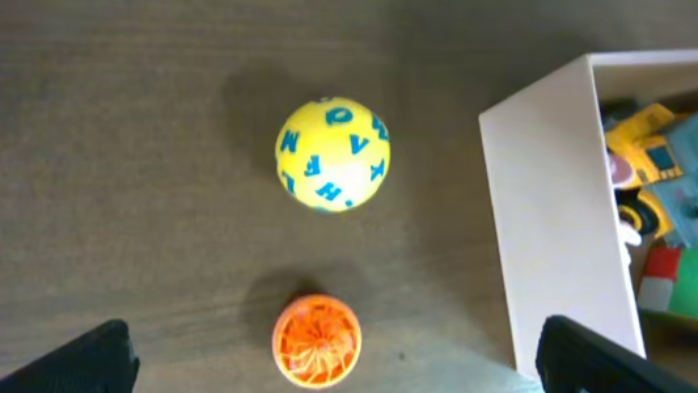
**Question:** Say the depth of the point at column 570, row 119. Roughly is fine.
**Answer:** 0.23 m

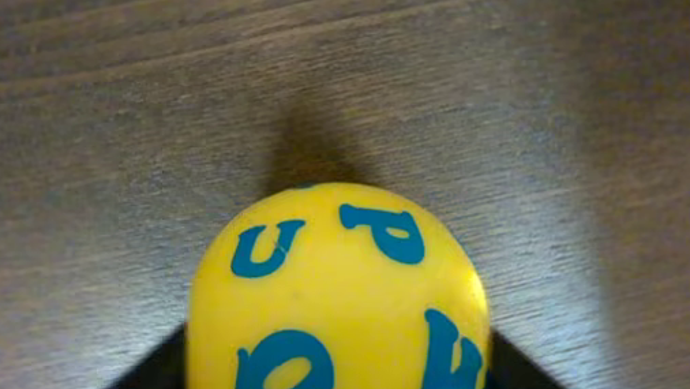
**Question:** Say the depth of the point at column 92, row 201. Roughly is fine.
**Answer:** 0.12 m

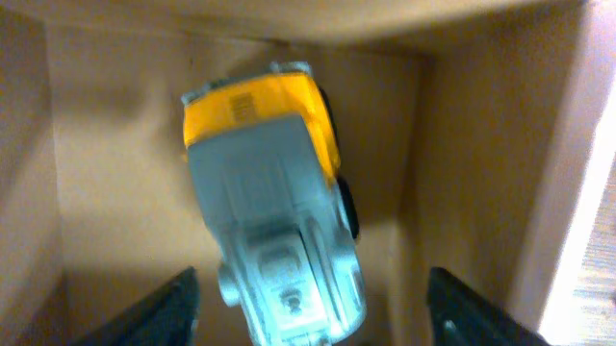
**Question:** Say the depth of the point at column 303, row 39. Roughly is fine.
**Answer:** 0.14 m

